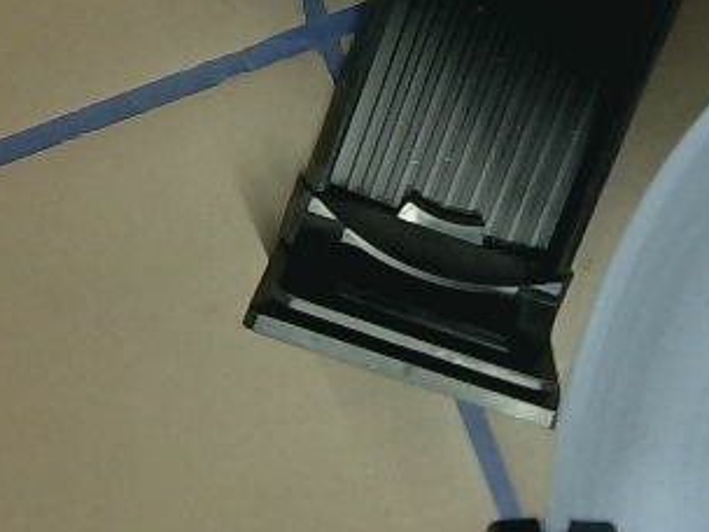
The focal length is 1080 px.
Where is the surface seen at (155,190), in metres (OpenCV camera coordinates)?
(-0.083, -0.032, 0.461)

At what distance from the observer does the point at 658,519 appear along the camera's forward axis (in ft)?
0.593

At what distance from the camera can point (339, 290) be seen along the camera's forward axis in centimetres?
42.9

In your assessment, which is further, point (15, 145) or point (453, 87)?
point (15, 145)

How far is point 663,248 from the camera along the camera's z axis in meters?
0.163

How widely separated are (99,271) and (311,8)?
14.5 centimetres

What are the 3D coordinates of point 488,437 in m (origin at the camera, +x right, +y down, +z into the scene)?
(0.060, 0.077, 0.486)

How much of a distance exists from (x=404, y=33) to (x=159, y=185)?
12.6cm

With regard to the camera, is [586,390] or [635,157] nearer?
[586,390]

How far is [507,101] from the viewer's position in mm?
408

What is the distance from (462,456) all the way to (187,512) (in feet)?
0.415

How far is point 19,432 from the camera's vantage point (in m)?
0.496

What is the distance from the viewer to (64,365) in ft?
1.596

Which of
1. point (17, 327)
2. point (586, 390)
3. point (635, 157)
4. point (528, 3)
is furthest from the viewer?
point (17, 327)

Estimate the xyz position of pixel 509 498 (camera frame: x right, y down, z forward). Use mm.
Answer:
(71, 106, 494)

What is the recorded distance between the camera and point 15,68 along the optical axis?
451 millimetres

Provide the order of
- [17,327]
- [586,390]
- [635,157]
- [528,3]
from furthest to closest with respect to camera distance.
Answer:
[17,327]
[635,157]
[528,3]
[586,390]

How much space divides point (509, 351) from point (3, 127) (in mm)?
226

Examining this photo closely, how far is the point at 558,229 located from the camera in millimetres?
420

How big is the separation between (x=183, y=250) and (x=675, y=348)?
317 mm

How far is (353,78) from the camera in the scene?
0.415 m

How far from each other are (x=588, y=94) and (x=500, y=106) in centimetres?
3.4

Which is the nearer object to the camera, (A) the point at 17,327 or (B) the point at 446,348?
(B) the point at 446,348
